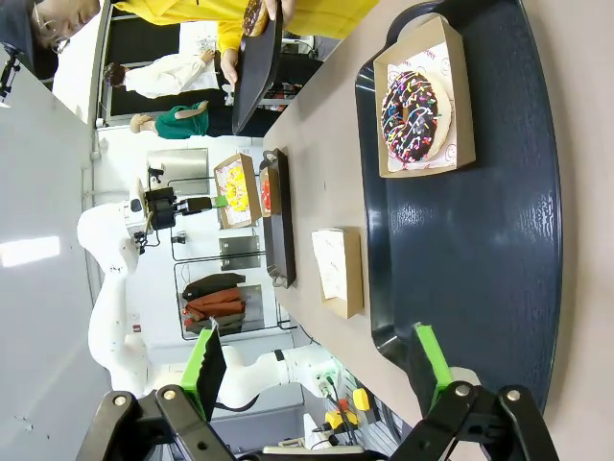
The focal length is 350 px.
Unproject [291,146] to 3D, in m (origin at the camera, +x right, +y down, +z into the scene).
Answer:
(-0.043, -0.234, 0.873)

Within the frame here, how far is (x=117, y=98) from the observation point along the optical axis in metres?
4.064

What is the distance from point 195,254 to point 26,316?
7.868ft

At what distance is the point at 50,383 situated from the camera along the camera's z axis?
216.8 cm

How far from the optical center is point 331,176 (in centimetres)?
63.9

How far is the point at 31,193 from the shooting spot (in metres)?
2.324

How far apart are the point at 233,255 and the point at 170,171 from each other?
138.1cm

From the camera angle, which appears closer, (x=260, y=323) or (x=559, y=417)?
(x=559, y=417)

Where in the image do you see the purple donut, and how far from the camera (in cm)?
(411, 107), 30.4 cm

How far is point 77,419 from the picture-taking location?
8.047ft

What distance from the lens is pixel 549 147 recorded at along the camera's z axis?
0.210m

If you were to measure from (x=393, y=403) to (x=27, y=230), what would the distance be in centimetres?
304.4

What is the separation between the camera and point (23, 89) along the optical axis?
6.716 feet

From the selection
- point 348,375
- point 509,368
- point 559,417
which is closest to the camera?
point 559,417

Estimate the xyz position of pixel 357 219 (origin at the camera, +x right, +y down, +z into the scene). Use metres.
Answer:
(0.079, -0.029, 0.555)

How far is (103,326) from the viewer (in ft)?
2.538

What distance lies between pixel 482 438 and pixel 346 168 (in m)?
0.524

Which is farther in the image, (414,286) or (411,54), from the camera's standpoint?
(414,286)
